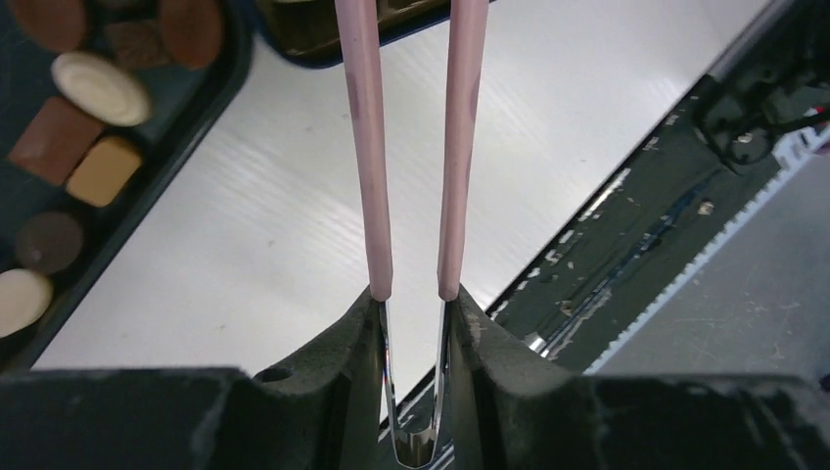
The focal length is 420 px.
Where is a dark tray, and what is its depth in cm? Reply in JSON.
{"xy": [191, 93], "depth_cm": 20.3}
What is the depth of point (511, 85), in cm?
24.4
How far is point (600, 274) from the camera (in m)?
0.321
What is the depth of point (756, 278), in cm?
36.7
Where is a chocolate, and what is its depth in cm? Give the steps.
Location: (62, 132)
Edge pixels: (33, 172), (78, 109)
Size in the image = √((78 - 33)² + (172 - 109)²) = 77 px
Actual size ≈ 3.6 cm
Depth = focal length × actual size / size in the image = 420 × 3.6 / 77 = 19.6 cm
